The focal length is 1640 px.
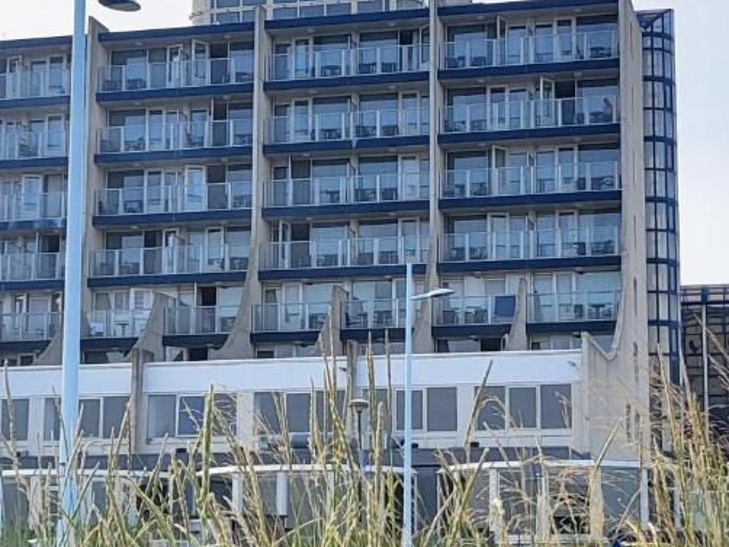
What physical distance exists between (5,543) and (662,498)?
2287 mm

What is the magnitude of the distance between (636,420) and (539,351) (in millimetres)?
39256

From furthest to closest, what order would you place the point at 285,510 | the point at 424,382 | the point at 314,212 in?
the point at 314,212 → the point at 424,382 → the point at 285,510

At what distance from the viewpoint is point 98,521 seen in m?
4.28

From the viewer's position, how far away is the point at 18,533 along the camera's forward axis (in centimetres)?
637

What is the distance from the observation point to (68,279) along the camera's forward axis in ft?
51.3

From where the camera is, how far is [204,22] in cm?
5862

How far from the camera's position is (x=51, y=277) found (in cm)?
5513

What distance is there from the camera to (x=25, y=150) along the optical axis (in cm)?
5698

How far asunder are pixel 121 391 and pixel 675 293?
22.8 meters

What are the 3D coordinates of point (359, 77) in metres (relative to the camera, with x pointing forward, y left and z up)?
(54.38, 0.17, 6.49)

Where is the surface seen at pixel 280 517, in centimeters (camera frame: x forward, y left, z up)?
(511, 26, -76)

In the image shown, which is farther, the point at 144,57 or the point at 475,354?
the point at 144,57

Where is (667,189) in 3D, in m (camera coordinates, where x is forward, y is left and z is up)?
(62.13, -11.48, 3.19)

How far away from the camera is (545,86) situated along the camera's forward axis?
54.1m

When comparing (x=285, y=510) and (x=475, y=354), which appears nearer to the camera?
(x=285, y=510)

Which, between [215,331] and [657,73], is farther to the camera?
[657,73]

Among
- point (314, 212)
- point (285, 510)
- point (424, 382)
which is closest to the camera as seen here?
point (285, 510)

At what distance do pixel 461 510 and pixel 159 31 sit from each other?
54.4 meters

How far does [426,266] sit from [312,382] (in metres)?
47.7

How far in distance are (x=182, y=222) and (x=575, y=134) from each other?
13.3 m

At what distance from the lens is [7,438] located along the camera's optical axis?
5.04m

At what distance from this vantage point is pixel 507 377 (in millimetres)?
44099
